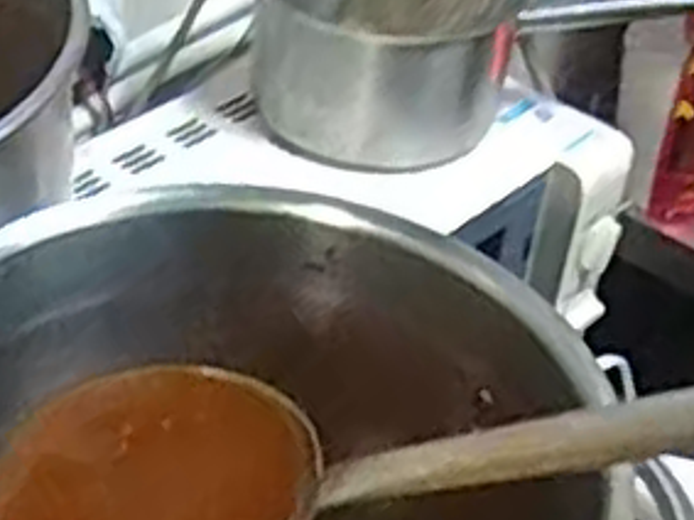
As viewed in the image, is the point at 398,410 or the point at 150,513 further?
the point at 398,410

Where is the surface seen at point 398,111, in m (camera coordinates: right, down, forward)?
(0.037, -0.109, 1.044)

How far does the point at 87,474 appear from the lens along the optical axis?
49.6 cm

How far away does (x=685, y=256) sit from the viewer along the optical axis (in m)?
1.814

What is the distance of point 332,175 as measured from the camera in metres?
1.047

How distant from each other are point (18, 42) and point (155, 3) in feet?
1.526

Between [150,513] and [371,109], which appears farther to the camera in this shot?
[371,109]

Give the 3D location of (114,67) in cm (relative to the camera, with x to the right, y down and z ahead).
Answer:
(-19.5, -16.0, 117.0)

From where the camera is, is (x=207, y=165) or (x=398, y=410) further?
(x=207, y=165)

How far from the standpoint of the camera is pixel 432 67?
102.8 centimetres

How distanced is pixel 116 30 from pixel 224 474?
709mm

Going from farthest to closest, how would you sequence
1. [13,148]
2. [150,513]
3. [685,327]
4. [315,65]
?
[685,327] > [315,65] > [13,148] > [150,513]

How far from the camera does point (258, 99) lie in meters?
1.071

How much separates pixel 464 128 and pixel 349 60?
0.105 metres

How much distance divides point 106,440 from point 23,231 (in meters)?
0.151

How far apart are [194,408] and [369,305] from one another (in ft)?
0.562

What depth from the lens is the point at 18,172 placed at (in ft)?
2.363

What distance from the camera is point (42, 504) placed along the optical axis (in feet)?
1.577

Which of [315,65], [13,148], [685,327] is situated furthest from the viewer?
[685,327]

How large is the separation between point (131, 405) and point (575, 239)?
67.4 cm

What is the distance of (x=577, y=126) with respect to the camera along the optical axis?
1.118m

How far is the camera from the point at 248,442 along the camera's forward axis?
20.23 inches

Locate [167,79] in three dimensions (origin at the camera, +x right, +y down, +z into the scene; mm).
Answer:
(-156, -156, 1215)
